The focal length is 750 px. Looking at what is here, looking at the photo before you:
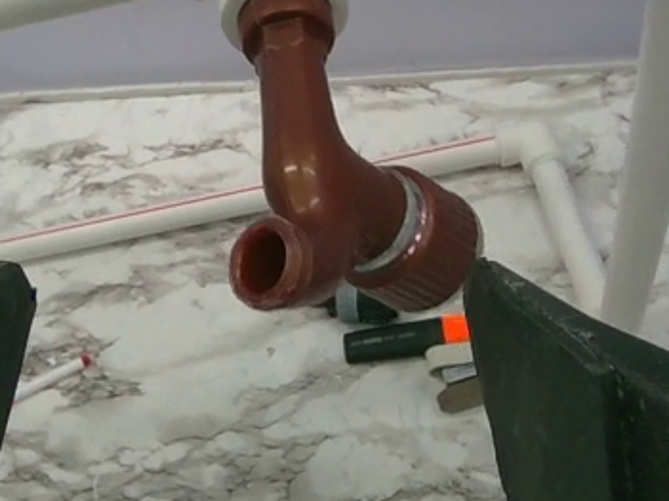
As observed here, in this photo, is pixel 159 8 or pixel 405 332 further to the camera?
pixel 159 8

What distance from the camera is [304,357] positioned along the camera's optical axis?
0.571 meters

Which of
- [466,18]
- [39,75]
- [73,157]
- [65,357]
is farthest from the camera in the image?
[39,75]

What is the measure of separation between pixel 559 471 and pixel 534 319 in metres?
0.021

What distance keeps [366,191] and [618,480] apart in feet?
0.341

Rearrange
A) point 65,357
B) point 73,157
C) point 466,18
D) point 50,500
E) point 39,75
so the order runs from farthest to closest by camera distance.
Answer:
point 39,75, point 73,157, point 466,18, point 65,357, point 50,500

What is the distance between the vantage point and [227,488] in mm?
525

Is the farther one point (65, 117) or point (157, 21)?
point (65, 117)

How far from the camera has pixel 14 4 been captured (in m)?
0.229

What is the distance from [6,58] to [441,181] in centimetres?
49.2

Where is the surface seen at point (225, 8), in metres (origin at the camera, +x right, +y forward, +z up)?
(-0.031, 0.207, 0.069)

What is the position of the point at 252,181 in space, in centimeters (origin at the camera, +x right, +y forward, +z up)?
(-7.4, 66.8, 6.2)

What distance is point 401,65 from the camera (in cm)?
72.8

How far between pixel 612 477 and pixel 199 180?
629 mm

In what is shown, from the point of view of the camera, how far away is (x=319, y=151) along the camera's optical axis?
0.573ft

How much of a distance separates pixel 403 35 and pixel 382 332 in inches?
11.74

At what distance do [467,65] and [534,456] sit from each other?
643 millimetres

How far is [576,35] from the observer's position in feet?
2.220

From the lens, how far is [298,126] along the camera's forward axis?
0.179 m

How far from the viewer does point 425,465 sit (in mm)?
513

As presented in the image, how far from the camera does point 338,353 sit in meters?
0.569

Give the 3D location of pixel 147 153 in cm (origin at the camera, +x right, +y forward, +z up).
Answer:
(-18.5, 72.3, 9.6)
